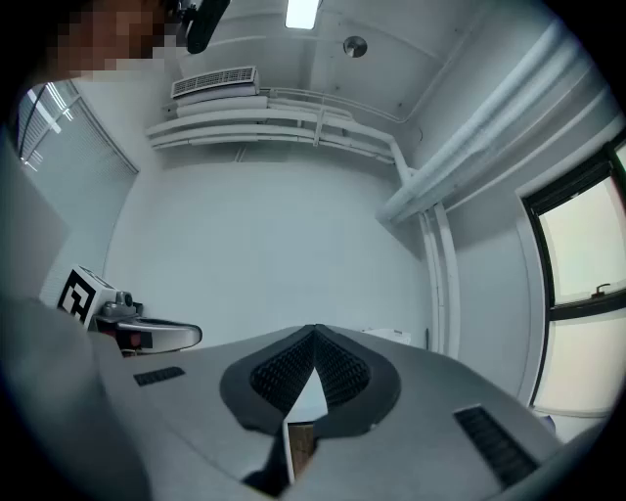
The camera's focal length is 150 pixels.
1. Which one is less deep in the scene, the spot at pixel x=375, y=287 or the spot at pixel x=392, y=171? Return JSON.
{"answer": "spot at pixel x=375, y=287"}
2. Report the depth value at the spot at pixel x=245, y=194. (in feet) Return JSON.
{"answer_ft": 4.5}
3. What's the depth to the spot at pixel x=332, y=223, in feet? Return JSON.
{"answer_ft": 4.7}
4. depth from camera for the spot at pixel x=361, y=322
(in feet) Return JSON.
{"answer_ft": 4.0}
